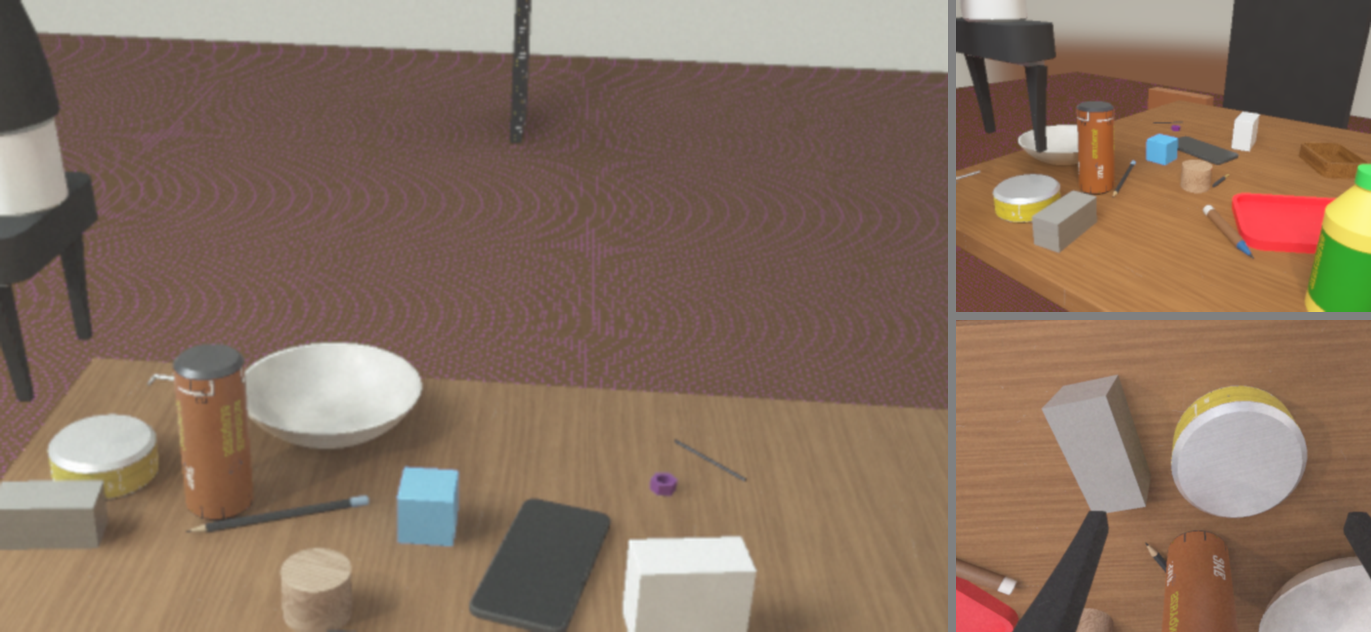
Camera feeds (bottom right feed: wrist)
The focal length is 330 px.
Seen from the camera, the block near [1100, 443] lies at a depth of 0.196 m.
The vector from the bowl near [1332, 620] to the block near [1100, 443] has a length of 0.305 m.
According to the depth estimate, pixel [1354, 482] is 0.242 m from the camera.
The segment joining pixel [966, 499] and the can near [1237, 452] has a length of 0.217 m.
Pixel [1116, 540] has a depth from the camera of 0.291 m.
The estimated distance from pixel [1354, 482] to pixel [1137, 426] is 0.169 m.
